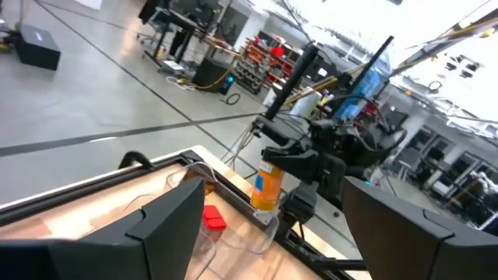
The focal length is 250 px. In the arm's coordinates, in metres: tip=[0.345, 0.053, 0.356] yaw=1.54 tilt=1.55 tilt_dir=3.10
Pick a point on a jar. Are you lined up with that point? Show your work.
Jar: at (266, 189)
Going straight down, the gripper lands: below the picture
Offset right in the picture ≈ 0.109 m
Offset up in the picture ≈ 0.303 m
Picture right, in the arm's axes = (cos(yaw), sin(yaw)) = (cos(1.54), sin(1.54)) = (0.031, 1.000)
Picture up, in the arm's axes = (-sin(yaw), cos(yaw)) = (-1.000, 0.031)
Move = offset right * picture right + offset up * picture up = 0.109 * (0.031, 1.000) + 0.303 * (-1.000, 0.031) = (-0.300, 0.118) m
Goal = tip + move = (0.345, 0.053) + (-0.300, 0.118) = (0.045, 0.171) m
Length of the move = sqrt((-0.300)^2 + 0.118^2) = 0.322 m
Lined up (within 0.02 m)? 0.322 >= 0.02, so no
